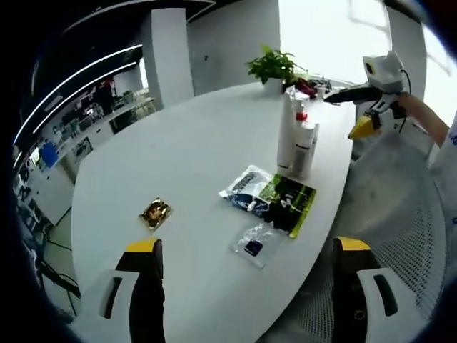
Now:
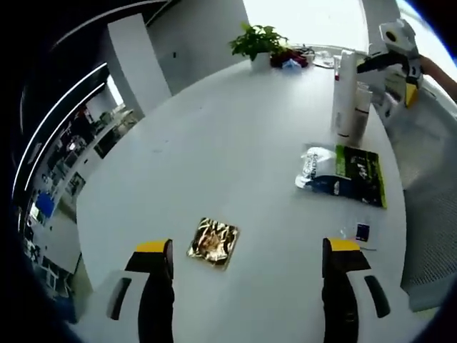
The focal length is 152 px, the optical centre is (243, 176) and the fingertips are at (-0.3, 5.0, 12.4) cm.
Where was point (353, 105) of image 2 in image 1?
[290, 140]
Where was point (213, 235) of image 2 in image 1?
[158, 209]
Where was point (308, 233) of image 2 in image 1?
[209, 232]
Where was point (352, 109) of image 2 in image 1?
[289, 143]
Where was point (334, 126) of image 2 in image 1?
[278, 157]
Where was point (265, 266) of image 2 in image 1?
[175, 239]
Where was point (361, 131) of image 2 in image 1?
[301, 165]
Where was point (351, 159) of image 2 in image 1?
[282, 188]
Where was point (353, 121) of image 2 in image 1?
[292, 154]
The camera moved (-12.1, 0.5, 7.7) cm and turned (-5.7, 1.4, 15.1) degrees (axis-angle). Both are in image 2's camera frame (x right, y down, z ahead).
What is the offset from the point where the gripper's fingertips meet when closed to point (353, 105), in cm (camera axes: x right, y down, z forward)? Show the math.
Same point in image 1: (290, 140)
Lens distortion: too large to triangulate
Estimated depth ≈ 17.4 cm
Right of the camera ≈ 17.5 cm
Down from the camera ≈ -11.3 cm
From the fingertips = (right, down, depth) − fingertips = (17.5, -11.3, 17.4) − (-0.3, 5.0, 12.4) = (17.8, -16.3, 5.0) cm
Between the fingers? no
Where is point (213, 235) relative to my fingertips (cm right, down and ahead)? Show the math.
Same point in image 1: (158, 209)
Lens distortion: too large to triangulate
Estimated depth ≈ 19.9 cm
Right of the camera ≈ -4.3 cm
Down from the camera ≈ 8.3 cm
From the fingertips = (right, down, depth) − fingertips = (-4.3, 8.3, 19.9) − (-0.3, 5.0, 12.4) = (-4.0, 3.3, 7.5) cm
Between the fingers? no
